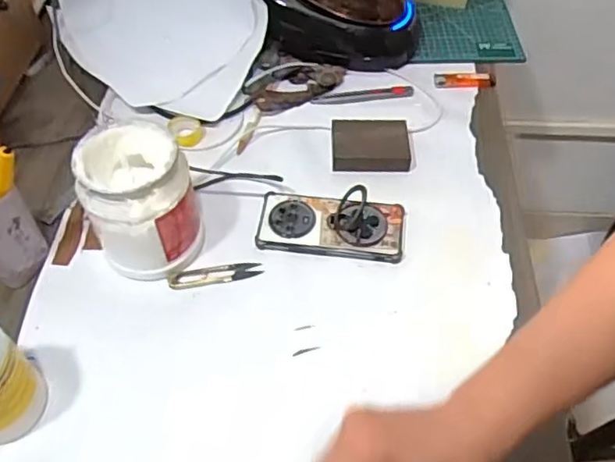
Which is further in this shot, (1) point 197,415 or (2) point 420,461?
(1) point 197,415

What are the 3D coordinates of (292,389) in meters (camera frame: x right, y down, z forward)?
(-0.016, 0.162, 0.609)

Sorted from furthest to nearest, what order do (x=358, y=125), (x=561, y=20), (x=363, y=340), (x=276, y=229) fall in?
(x=561, y=20), (x=358, y=125), (x=276, y=229), (x=363, y=340)

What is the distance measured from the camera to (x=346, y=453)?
0.353 metres

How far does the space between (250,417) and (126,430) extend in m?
0.123

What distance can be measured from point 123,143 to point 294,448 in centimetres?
36.4

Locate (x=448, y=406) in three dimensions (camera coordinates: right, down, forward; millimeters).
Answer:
(91, 113, 385)

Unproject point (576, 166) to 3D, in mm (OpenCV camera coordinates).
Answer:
(688, -165, 1530)

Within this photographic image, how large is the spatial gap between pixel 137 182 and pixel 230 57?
0.372 metres

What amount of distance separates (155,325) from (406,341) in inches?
10.61

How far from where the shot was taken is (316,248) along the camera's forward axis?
0.703 meters

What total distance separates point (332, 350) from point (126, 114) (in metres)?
0.483

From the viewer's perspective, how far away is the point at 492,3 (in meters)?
1.110

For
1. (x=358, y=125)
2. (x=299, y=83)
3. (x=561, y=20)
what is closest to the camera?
(x=358, y=125)

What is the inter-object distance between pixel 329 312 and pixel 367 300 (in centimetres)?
4.6

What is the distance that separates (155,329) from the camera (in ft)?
2.094

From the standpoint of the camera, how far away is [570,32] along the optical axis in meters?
1.271

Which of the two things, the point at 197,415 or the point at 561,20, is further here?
the point at 561,20

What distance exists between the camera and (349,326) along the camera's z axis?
2.124ft

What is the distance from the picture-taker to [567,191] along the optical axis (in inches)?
63.60

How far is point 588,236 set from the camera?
1.726 m

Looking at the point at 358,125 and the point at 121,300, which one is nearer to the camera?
the point at 121,300

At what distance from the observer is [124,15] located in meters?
0.979
